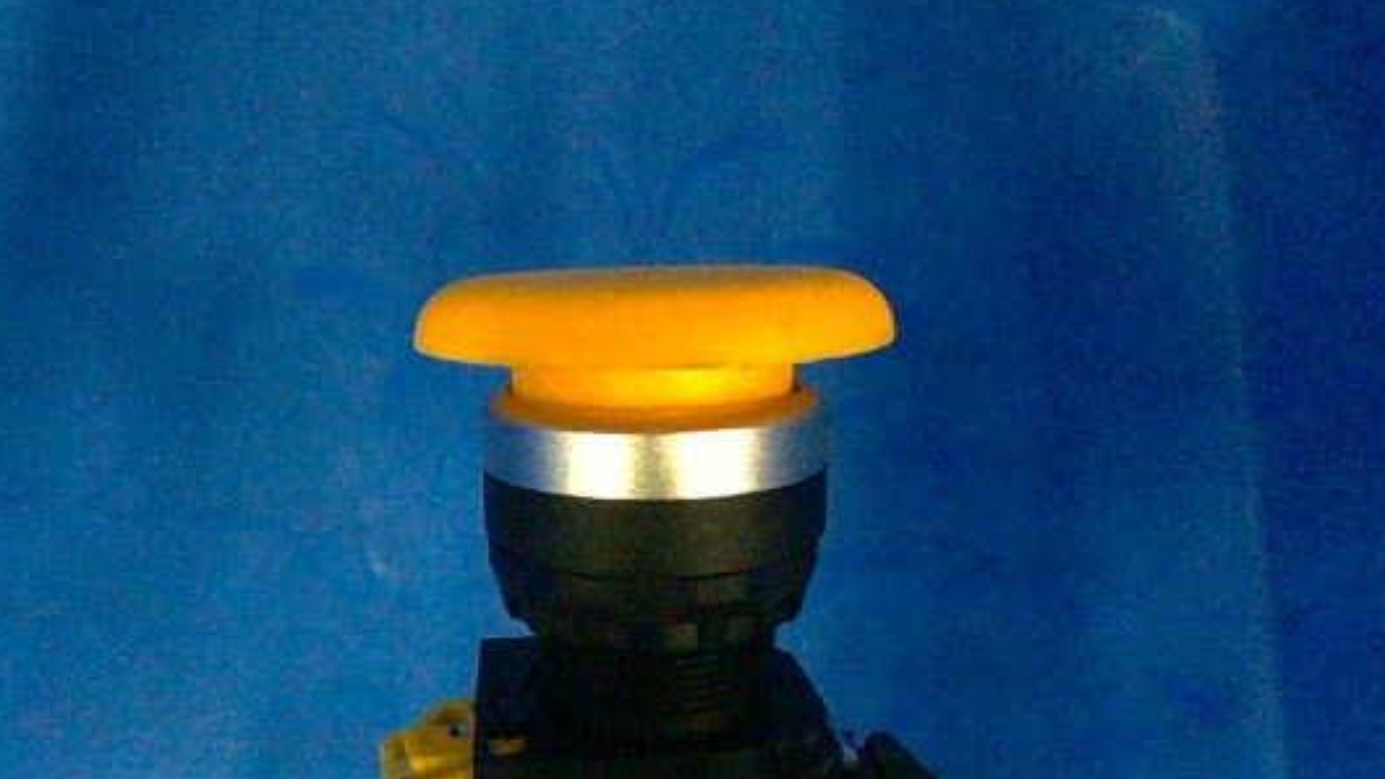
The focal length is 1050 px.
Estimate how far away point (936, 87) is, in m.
0.246
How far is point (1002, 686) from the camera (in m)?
0.219
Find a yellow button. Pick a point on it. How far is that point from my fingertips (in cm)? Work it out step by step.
Where the fingertips would meet: at (654, 777), depth: about 10.0 cm
Yellow button: at (691, 335), depth: about 7.5 cm
Ahead = object depth - fingertip depth = 7.5 - 10.0 = -2.5 cm
Right of the fingertips: about 0.1 cm
Down from the fingertips: about -3.7 cm
Straight-line distance = sqrt(ahead^2 + right^2 + down^2) = sqrt((-2.5)^2 + 0.1^2 + (-3.7)^2) = 4.5 cm
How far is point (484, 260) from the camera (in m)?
0.227
